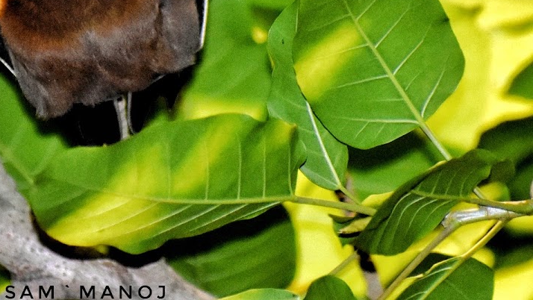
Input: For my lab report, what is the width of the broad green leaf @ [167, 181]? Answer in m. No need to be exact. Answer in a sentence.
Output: The broad green leaf @ [167, 181] is roughly 0.04 m across.
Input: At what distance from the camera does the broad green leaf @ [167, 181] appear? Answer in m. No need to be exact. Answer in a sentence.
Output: In this image, the depth of the broad green leaf @ [167, 181] is roughly 0.42 m.
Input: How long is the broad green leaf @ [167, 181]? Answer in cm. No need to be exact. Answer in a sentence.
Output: Measured along its longest side, the broad green leaf @ [167, 181] is about 8 cm.
